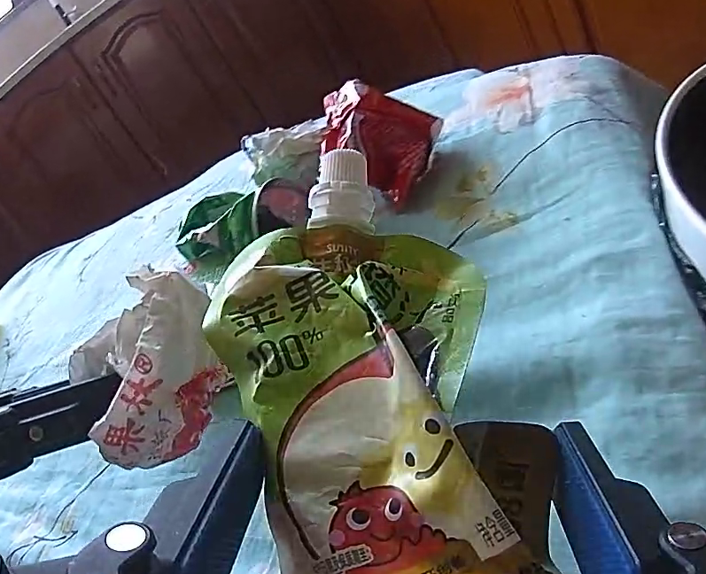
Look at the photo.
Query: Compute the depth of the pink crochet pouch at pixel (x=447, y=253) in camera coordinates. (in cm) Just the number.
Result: Can't see any pink crochet pouch.
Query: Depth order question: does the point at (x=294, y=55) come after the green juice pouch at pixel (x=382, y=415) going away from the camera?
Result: Yep.
